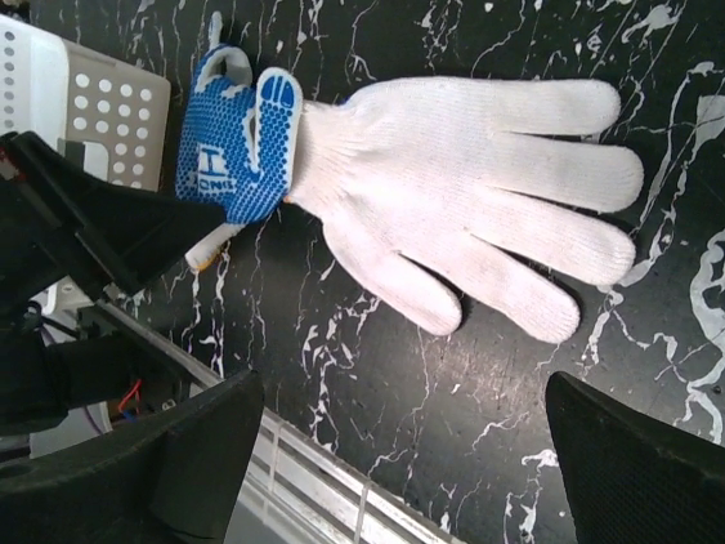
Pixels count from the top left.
So if I just push forward from here, do I pass within 4.7 centimeters of the glove at (x=428, y=173)? Reply YES or NO.
=> YES
Determine the axial distance between the fingertips and the glove at (x=428, y=173). Answer in cm. Roughly is fine.
=> 16
